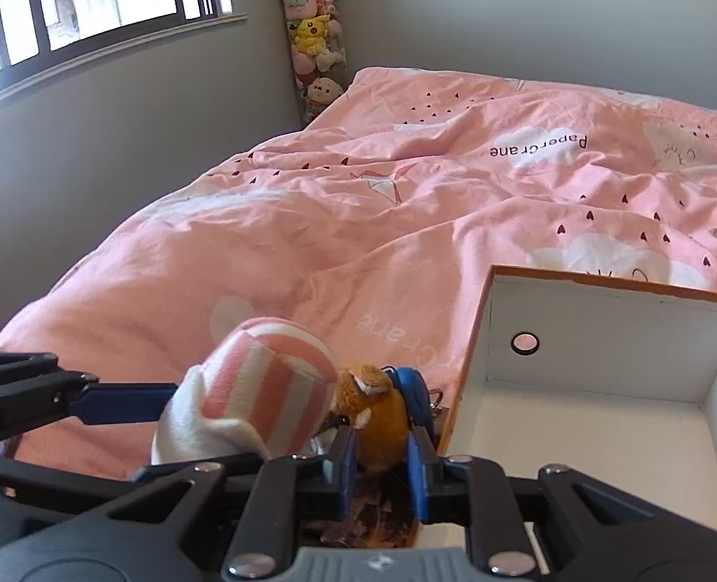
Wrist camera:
pixel x=166, y=146 camera range = 58.9 in
pixel x=336, y=254 depth estimate = 18.9 in
camera depth of pixel x=34, y=210 = 42.3 in
pixel x=477, y=447 depth (from camera) = 12.4 in
